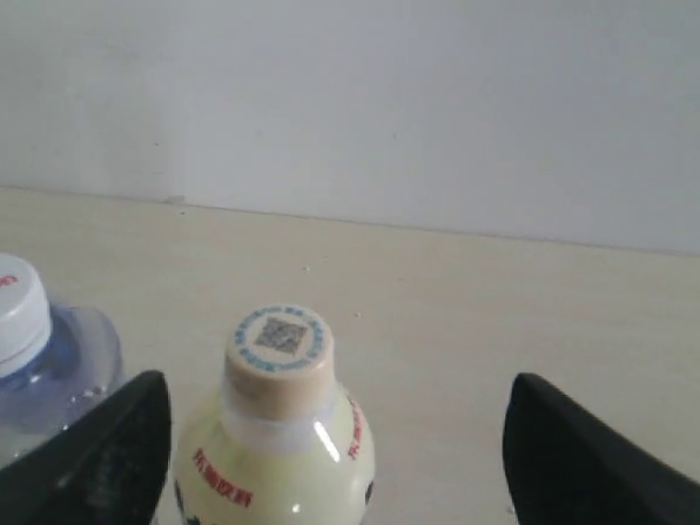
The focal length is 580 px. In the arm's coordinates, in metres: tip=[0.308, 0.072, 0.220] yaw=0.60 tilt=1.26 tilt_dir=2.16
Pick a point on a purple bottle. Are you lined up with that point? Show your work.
Purple bottle: pixel (17, 341)
Where the gripper would land, going straight down: below the picture
Error right in the picture ≈ -0.079 m
Error up in the picture ≈ 0.026 m
Picture right, in the arm's axes = (cos(yaw), sin(yaw)) = (cos(0.60), sin(0.60)) = (0.825, 0.565)
Picture up, in the arm's axes = (-sin(yaw), cos(yaw)) = (-0.565, 0.825)
Move = error right × picture right + error up × picture up = -0.079 × (0.825, 0.565) + 0.026 × (-0.565, 0.825) = (-0.080, -0.023) m
Goal = tip + move = (0.308, 0.072) + (-0.080, -0.023) = (0.228, 0.049) m
Length of the move = √((-0.080)² + (-0.023)²) = 0.083 m
Lined up (within 0.02 m)? 0.083 ≥ 0.02, so no
